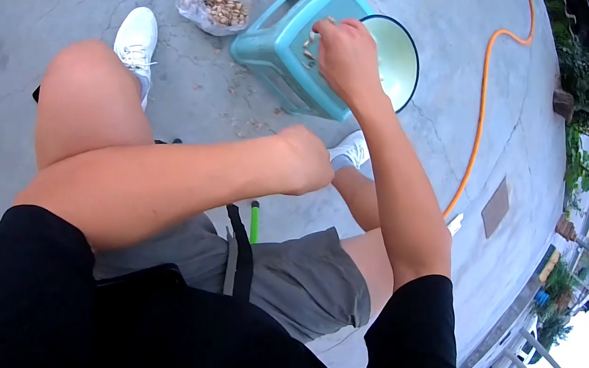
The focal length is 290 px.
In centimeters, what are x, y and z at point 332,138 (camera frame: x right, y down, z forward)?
(12.7, -14.9, 95.6)

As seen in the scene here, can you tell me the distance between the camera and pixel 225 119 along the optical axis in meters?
0.782

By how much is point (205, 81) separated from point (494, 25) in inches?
61.13

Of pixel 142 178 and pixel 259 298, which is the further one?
pixel 259 298

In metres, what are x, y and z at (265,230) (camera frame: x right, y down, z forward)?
(-0.096, 0.161, 1.009)

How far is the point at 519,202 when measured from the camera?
6.110 ft

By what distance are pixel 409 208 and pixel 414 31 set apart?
2.931ft

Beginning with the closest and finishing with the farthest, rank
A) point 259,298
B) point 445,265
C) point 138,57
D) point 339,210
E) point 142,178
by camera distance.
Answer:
point 142,178 < point 445,265 < point 259,298 < point 138,57 < point 339,210

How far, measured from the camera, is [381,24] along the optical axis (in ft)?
1.637

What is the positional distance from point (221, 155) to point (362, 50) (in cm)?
23.9

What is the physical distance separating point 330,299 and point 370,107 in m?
0.317

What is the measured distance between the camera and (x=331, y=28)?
33.8 cm

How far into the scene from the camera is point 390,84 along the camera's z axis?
0.539 meters

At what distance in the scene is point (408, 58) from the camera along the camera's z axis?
0.519 metres

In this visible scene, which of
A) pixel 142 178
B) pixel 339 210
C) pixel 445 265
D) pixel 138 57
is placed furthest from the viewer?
pixel 339 210

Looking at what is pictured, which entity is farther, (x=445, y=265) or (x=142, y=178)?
(x=445, y=265)

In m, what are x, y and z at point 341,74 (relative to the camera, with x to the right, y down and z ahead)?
(0.063, -0.136, 0.352)

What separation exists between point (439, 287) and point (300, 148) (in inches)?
9.63

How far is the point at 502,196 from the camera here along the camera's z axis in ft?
5.349

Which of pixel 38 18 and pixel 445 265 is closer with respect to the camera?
pixel 445 265

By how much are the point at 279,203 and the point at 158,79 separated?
55.6 centimetres

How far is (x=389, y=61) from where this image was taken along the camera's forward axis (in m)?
0.527

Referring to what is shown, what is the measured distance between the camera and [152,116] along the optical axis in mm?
688
